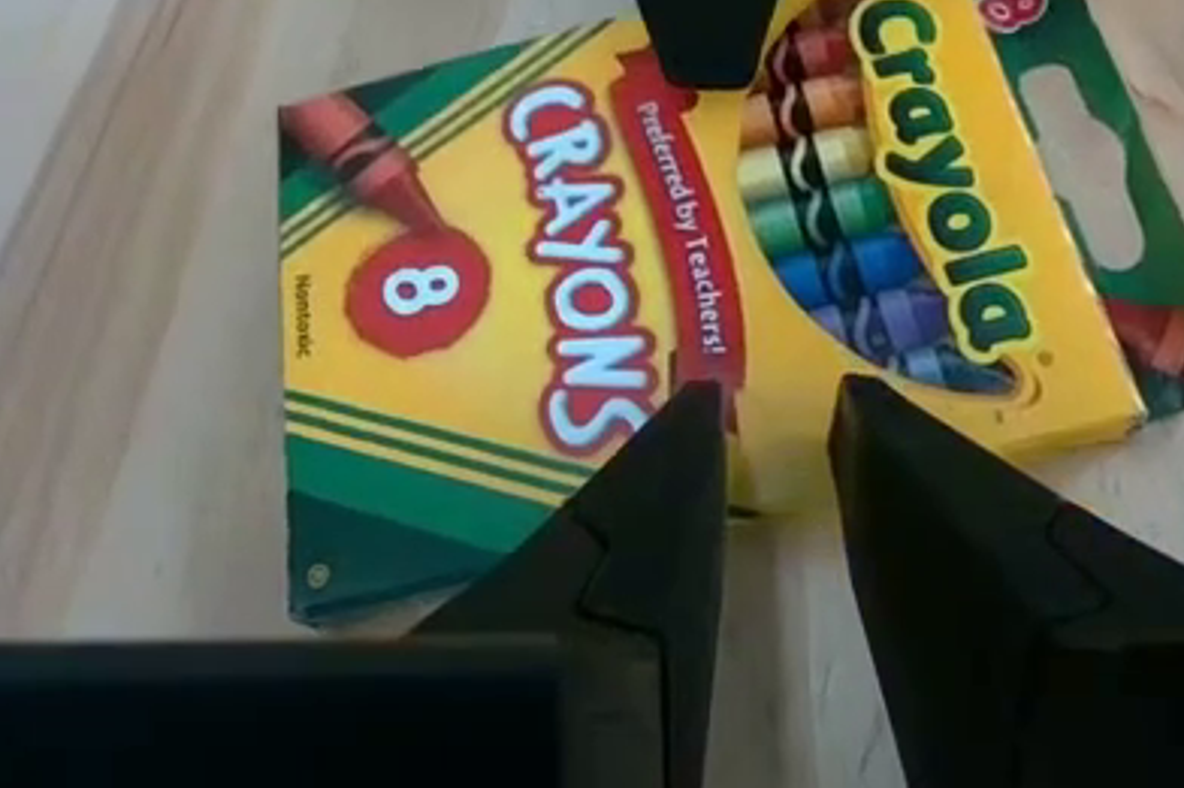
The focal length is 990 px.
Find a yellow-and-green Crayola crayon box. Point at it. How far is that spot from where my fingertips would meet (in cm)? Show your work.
Where the fingertips would meet: pixel (804, 434), depth ≈ 10.9 cm
Yellow-and-green Crayola crayon box: pixel (587, 233), depth ≈ 11.7 cm
Forward = object depth − fingertip depth = 11.7 − 10.9 = 0.8 cm
Right of the fingertips ≈ -2.5 cm
Down from the fingertips ≈ -2.2 cm
Total distance = √(forward² + right² + down²) = √(0.8² + (-2.5)² + (-2.2)²) = 3.4 cm
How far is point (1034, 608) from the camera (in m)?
0.06
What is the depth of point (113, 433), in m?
0.12
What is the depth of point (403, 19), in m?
0.16
